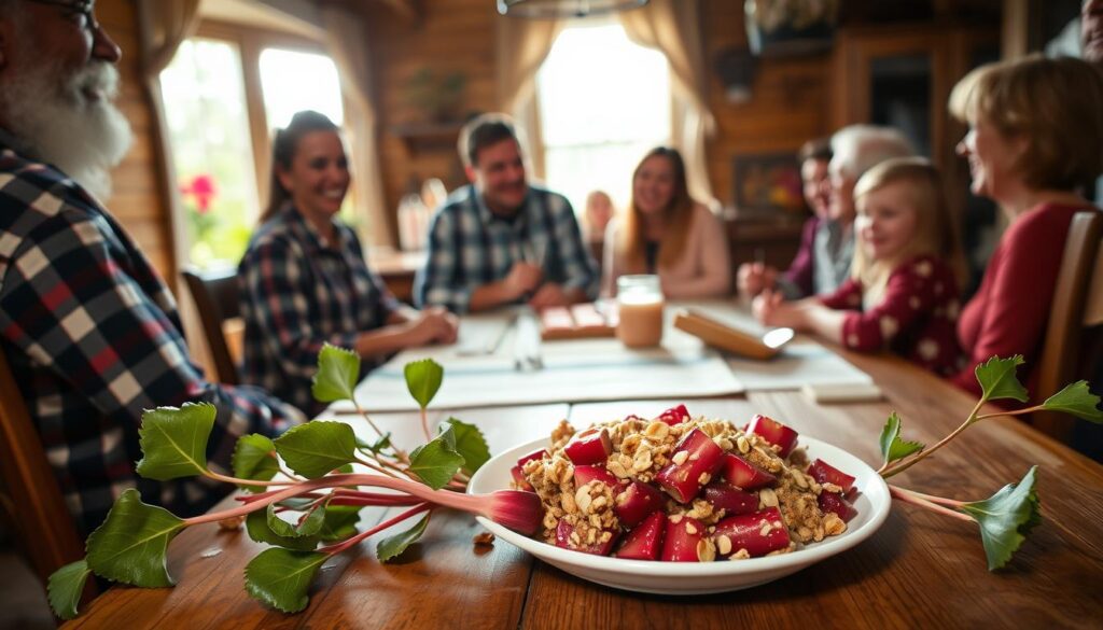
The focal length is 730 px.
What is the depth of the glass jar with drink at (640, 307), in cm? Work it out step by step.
Edge pixels: (640, 274), (641, 349)
Real size ≈ 15.3 cm
Size in the image = √((641 − 640)² + (349 − 274)²) = 75 px
Depth = focal length × real size ÷ size in the image = 730 × 15.3 ÷ 75 = 148.9 cm
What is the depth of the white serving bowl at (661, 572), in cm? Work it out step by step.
Edge pixels: (474, 519), (888, 513)
Real size ≈ 29.1 cm
Size in the image = √((888 − 474)² + (519 − 513)²) = 414 px
Depth = focal length × real size ÷ size in the image = 730 × 29.1 ÷ 414 = 51.3 cm
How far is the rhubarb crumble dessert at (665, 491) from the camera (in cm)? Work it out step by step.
Edge pixels: (511, 483), (860, 483)
Real size ≈ 27.1 cm
Size in the image = 860 − 511 = 349 px
Depth = focal length × real size ÷ size in the image = 730 × 27.1 ÷ 349 = 56.7 cm
